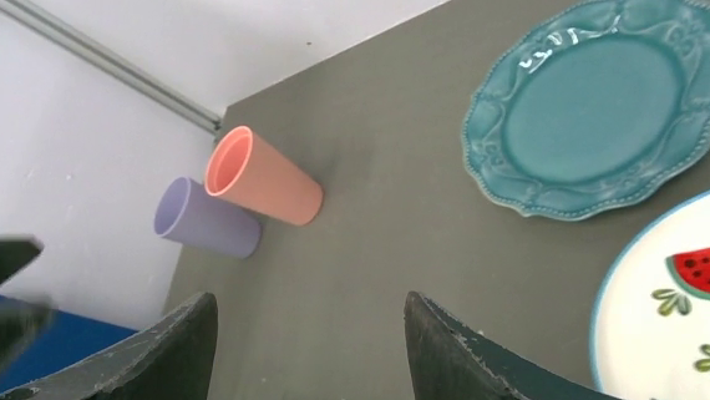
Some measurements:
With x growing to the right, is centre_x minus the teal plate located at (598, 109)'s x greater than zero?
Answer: no
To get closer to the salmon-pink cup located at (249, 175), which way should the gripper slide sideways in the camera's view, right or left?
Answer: left
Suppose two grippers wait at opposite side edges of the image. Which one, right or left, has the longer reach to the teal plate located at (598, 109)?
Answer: left
